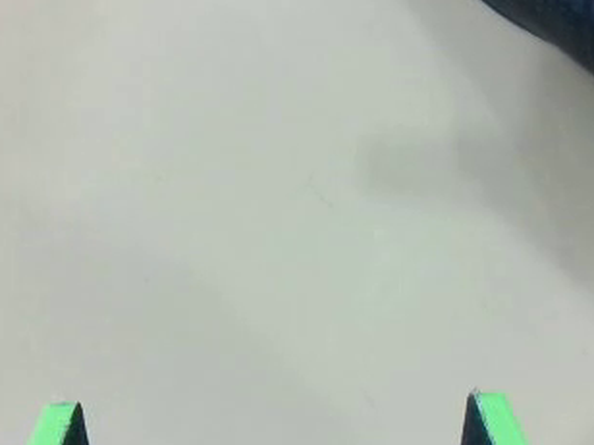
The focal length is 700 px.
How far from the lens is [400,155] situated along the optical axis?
0.352 meters

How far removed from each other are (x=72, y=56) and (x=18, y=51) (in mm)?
42

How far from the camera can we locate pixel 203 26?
371 mm

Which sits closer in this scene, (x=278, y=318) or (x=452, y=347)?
(x=452, y=347)

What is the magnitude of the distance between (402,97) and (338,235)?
0.079 meters

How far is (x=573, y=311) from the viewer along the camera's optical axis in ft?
1.108

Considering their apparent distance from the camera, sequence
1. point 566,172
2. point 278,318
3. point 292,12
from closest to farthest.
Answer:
point 566,172
point 292,12
point 278,318

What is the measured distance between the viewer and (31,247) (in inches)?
16.61

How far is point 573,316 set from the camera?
338mm

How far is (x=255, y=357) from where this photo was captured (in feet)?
1.277

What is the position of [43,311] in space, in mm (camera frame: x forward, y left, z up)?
(426, 162, -57)

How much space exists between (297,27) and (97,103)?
0.419 ft

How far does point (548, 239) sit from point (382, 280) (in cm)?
8.9

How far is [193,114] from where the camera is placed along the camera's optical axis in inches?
14.96

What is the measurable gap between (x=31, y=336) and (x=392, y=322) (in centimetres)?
23.4

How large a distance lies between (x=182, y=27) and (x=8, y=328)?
22.9 centimetres

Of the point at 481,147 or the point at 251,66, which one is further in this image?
the point at 251,66

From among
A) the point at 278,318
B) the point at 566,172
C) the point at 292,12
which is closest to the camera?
the point at 566,172

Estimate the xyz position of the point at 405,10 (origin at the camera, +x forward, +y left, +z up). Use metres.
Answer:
(0.341, -0.056, 0.107)

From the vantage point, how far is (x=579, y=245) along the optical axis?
33.3cm

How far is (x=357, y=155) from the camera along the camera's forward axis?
0.358 meters

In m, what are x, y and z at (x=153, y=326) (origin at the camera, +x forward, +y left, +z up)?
(0.405, 0.085, -0.062)

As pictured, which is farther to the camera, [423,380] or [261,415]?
[261,415]
